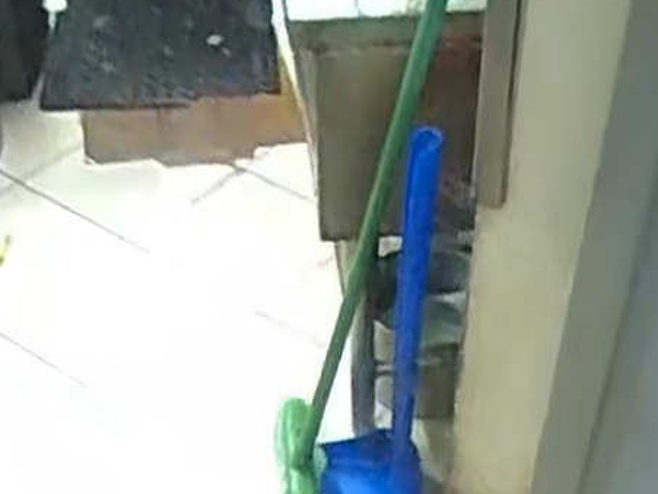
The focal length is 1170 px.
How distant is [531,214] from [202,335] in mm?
965

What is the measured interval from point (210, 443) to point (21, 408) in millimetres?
292

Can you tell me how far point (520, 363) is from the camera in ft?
4.215

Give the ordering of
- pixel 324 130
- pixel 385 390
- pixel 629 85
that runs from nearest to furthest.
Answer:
pixel 629 85
pixel 324 130
pixel 385 390

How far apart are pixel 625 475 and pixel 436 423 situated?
0.479m

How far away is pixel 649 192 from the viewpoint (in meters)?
1.105

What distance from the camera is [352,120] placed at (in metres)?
1.348

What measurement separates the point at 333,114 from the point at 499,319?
304 millimetres

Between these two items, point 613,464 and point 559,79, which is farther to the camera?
point 613,464

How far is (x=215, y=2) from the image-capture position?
2589 mm

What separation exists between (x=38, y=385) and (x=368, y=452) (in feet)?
1.765

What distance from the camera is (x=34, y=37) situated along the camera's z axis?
8.104 ft

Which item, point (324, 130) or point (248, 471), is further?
point (248, 471)

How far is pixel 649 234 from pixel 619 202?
5.3 centimetres

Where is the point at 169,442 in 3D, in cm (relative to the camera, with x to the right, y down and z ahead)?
(-24.4, 30.1, 180.0)

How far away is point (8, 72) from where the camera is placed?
7.880 feet

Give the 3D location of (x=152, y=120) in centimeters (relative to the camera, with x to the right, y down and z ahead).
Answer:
(-34.7, -24.5, 238.8)

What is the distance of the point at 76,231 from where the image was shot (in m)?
2.083

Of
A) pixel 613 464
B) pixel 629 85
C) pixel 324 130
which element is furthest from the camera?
pixel 324 130

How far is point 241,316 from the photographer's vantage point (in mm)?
2036

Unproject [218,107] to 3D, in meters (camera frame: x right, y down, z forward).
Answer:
(-0.221, -0.276, 2.420)

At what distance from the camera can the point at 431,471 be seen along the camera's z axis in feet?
5.700
